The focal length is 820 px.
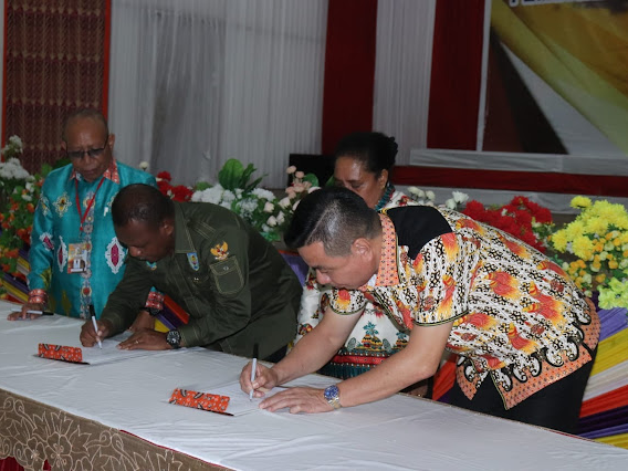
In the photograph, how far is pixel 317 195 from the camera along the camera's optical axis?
1.63 meters

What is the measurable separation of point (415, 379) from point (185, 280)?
103 cm

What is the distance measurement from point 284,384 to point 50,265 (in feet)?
4.50

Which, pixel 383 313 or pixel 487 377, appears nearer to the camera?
pixel 487 377

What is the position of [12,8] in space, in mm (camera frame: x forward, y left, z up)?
(8054, 2933, 2212)

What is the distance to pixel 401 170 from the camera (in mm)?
10518

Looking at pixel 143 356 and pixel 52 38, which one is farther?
pixel 52 38

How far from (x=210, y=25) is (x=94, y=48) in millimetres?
1911

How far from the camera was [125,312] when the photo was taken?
8.37 feet

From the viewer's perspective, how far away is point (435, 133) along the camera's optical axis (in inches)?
459

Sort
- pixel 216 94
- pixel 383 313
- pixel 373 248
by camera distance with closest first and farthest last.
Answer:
pixel 373 248 < pixel 383 313 < pixel 216 94

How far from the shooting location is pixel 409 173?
10438mm

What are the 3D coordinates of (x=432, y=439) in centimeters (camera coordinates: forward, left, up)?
(163, -24, -41)

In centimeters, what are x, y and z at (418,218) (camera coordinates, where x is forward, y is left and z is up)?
(169, -22, 4)

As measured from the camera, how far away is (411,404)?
1902mm

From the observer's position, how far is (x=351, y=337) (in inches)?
102

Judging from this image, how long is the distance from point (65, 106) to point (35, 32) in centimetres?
78

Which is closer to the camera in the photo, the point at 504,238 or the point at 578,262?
the point at 504,238

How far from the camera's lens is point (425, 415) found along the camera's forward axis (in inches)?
71.2

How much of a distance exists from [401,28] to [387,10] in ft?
1.12

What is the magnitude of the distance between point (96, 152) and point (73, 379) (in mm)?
1102

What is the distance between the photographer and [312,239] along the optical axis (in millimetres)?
1613

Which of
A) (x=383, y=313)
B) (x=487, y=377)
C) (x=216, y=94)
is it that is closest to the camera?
(x=487, y=377)
